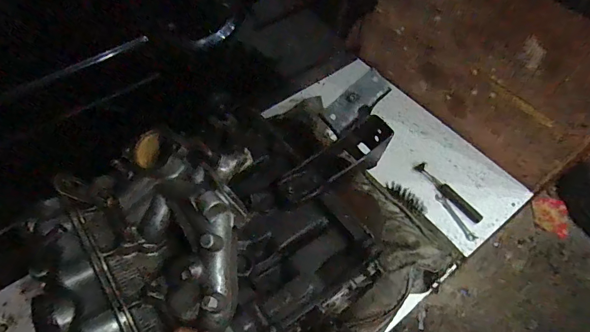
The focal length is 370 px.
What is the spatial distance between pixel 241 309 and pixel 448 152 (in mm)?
672

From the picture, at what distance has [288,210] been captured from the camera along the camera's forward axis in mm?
542

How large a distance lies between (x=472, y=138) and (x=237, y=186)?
2.024ft

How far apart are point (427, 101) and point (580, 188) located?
986 mm

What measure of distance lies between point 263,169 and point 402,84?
1.813 ft

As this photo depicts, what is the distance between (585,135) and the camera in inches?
27.86

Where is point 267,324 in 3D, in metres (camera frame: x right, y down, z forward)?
(-0.033, 0.191, 0.436)

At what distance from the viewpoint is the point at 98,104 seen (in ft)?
1.975

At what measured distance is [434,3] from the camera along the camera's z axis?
2.655 ft

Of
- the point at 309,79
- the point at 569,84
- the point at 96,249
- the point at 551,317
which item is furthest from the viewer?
the point at 551,317

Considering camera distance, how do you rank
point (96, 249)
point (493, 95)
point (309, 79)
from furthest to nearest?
point (309, 79) > point (493, 95) > point (96, 249)

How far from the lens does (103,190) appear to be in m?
0.474

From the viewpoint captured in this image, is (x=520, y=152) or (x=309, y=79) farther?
(x=309, y=79)

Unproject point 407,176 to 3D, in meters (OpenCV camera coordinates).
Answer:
(0.250, 0.025, 0.836)

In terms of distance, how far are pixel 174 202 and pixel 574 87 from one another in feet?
2.312

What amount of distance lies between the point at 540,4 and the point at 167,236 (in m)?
0.717

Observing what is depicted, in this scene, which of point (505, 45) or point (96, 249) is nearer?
point (96, 249)

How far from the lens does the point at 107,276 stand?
411 mm

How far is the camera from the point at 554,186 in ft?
5.145

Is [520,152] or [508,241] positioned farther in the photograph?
[508,241]

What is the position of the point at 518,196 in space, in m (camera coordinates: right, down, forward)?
(0.494, 0.070, 0.839)

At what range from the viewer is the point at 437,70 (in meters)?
0.889

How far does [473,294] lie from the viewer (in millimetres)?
1347
